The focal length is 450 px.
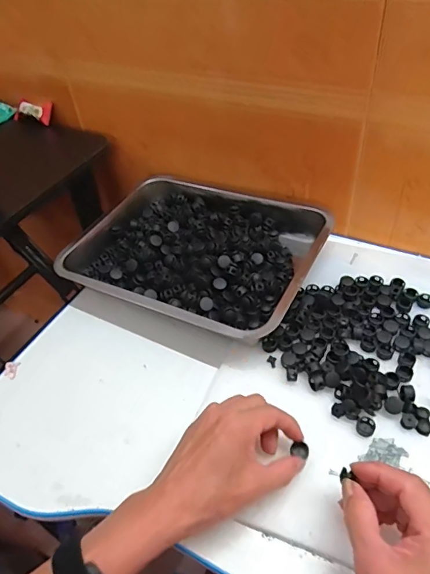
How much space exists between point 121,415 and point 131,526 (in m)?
0.153

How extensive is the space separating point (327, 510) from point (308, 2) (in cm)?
49.1

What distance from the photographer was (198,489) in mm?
345

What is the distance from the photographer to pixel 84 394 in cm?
49.8

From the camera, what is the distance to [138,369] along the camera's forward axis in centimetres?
51.5

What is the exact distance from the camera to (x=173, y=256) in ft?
1.908

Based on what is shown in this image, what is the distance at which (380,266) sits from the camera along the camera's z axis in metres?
0.574

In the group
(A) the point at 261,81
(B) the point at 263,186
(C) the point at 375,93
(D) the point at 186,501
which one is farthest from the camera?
(B) the point at 263,186

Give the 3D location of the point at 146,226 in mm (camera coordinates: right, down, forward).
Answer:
(-99, -87, 653)

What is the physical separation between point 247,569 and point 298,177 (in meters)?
0.464

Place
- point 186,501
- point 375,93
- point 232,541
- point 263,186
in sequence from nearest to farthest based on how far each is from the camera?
point 186,501 → point 232,541 → point 375,93 → point 263,186

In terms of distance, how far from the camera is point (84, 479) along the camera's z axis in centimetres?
43.7

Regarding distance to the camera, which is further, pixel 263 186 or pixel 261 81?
pixel 263 186

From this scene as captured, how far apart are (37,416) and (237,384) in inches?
8.45

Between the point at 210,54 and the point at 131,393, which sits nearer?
the point at 131,393

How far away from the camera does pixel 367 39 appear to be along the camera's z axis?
46.3cm

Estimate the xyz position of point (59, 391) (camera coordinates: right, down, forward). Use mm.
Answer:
(-173, 115, 501)

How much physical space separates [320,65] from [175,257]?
10.95 inches

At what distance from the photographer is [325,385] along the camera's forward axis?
0.460 m

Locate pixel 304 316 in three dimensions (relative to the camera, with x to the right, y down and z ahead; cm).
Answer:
(10.3, 3.4, 52.2)

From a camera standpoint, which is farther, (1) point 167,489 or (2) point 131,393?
(2) point 131,393

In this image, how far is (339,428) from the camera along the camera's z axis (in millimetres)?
433

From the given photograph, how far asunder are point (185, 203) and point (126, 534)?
0.466m
